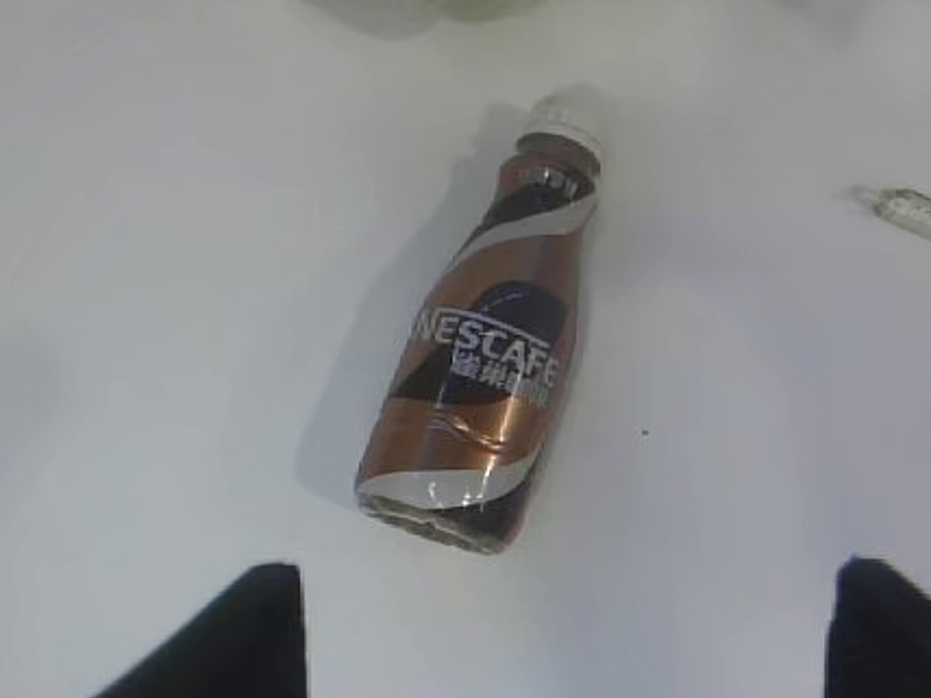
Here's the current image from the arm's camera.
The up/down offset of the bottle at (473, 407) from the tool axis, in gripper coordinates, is 6.7 cm down.
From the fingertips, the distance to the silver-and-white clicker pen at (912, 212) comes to 35.9 cm.
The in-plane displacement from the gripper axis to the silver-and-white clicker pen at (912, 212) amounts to 14.3 cm to the right and 3.0 cm down.
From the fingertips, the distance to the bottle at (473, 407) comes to 22.6 cm.
